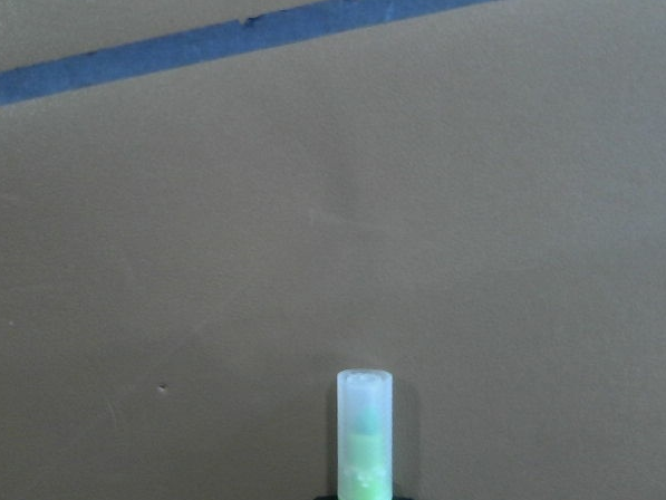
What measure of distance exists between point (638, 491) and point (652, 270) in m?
0.066

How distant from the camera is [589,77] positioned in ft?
0.492

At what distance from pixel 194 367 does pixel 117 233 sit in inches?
1.82

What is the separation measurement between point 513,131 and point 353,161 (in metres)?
0.047

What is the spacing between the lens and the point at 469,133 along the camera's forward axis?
0.151 meters

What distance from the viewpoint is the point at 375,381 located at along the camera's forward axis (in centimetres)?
14.6

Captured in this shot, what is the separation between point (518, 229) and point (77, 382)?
0.139 m

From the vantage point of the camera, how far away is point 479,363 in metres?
0.153

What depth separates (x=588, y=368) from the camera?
0.152m

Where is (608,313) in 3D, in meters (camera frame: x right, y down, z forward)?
(0.080, 0.018, 0.152)

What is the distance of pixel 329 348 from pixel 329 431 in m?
0.025

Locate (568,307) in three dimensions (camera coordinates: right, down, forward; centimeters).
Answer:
(6.9, 1.7, 15.2)

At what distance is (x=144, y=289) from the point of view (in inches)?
6.09

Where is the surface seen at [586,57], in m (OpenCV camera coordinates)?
(0.073, -0.055, 0.150)

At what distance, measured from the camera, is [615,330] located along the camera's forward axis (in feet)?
0.499

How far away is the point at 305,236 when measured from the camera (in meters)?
0.153

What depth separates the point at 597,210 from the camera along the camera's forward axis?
151 millimetres

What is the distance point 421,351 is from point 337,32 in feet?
0.316
